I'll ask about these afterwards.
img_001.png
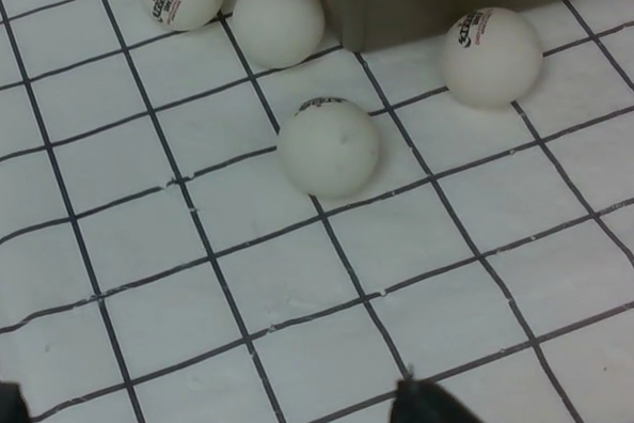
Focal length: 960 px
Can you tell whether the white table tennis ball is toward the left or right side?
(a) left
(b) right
b
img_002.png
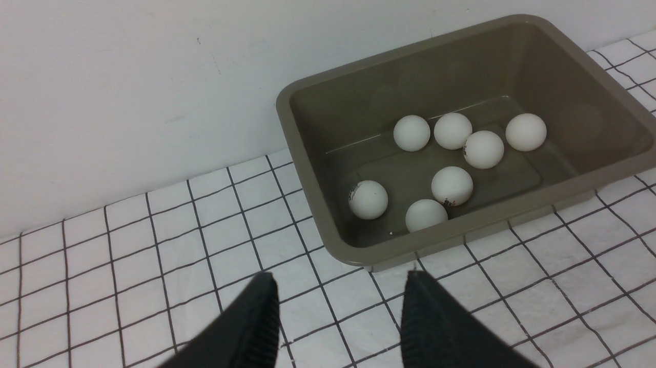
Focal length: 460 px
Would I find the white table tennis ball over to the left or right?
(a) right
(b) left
a
